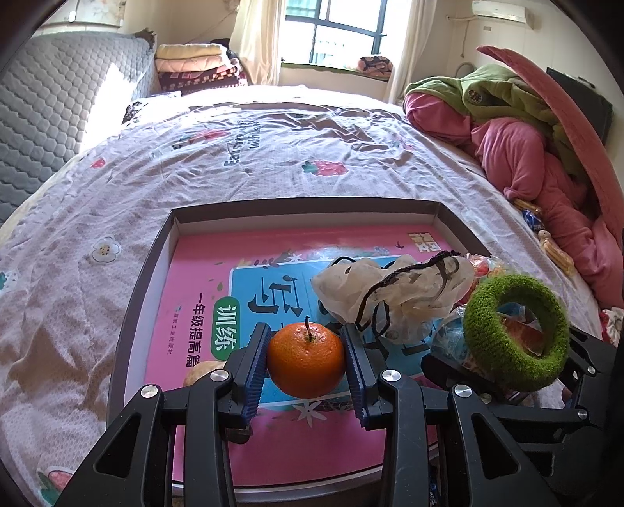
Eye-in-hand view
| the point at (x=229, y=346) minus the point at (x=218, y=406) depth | 8.1 cm |
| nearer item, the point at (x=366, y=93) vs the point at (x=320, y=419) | The point at (x=320, y=419) |
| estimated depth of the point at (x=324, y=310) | 16.9 cm |
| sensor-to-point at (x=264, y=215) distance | 22.7 cm |
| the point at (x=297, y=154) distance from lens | 37.0 cm |
